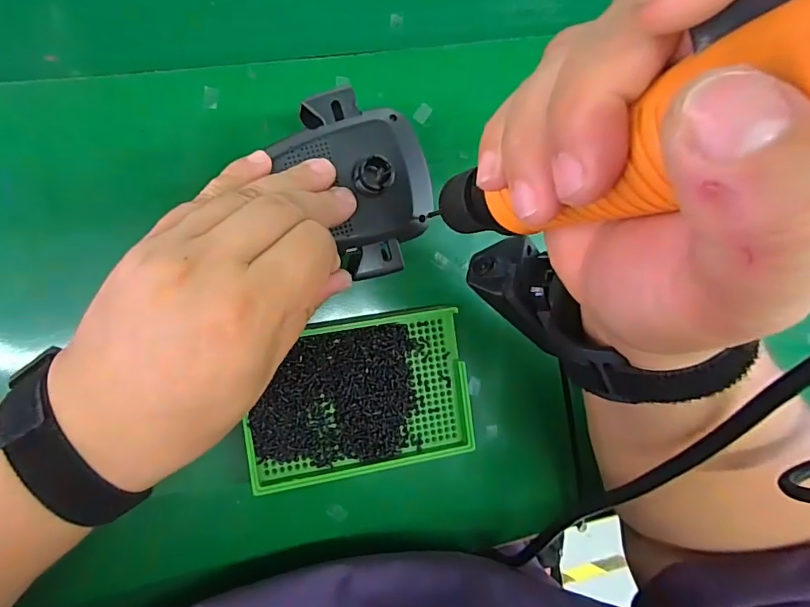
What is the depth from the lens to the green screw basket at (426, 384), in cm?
29.5
